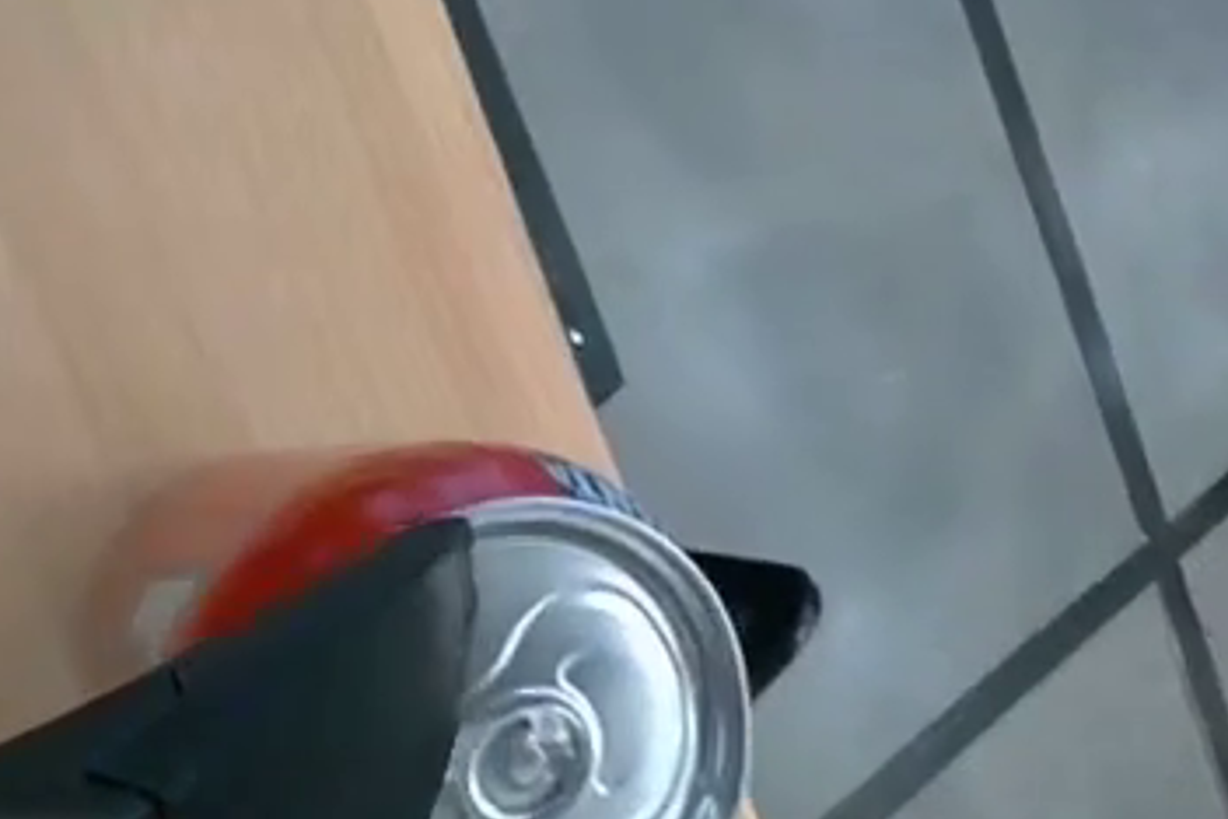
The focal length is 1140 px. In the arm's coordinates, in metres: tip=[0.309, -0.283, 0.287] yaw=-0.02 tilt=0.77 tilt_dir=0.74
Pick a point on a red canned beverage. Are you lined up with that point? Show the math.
Red canned beverage: at (593, 792)
Spot straight below the gripper: (416, 542)
Error right in the picture ≈ -0.015 m, ignoring height (the point only appears right of the landing spot because of the viewpoint)
Error up in the picture ≈ -0.025 m
Picture right, in the arm's axes = (cos(yaw), sin(yaw)) = (cos(-0.02), sin(-0.02)) = (1.000, -0.020)
Picture up, in the arm's axes = (-sin(yaw), cos(yaw)) = (0.020, 1.000)
Move = error right × picture right + error up × picture up = -0.015 × (1.000, -0.020) + (-0.025) × (0.020, 1.000) = (-0.015, -0.025) m
New position = tip + move = (0.309, -0.283) + (-0.015, -0.025) = (0.294, -0.308) m
Distance to move = √((-0.015)² + (-0.025)²) = 0.029 m
Lined up (within 0.02 m)? 0.029 ≥ 0.02, so no
